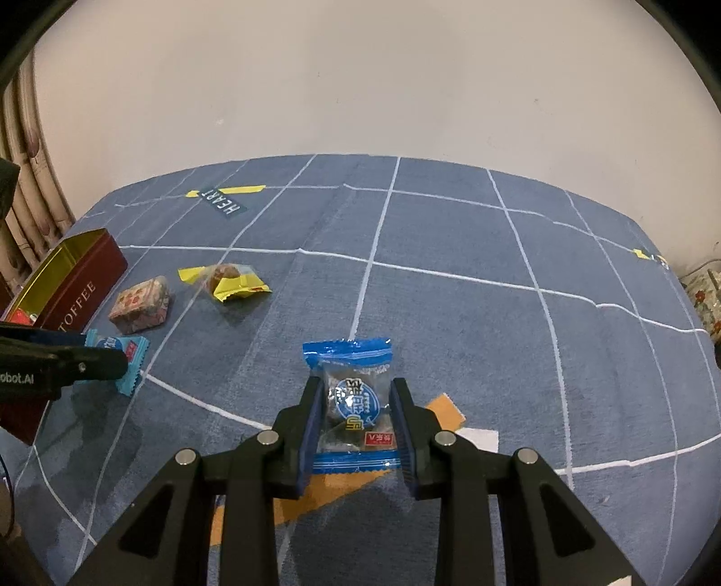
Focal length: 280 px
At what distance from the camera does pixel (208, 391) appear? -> It's 13.4 cm away.
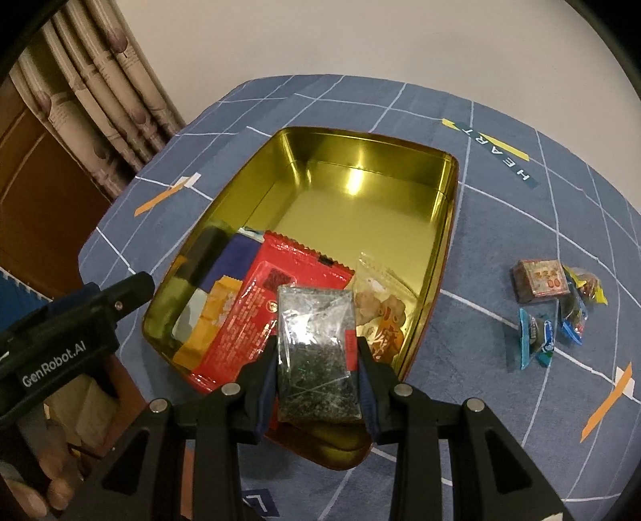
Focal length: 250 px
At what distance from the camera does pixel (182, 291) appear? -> It's 18.3 cm away.
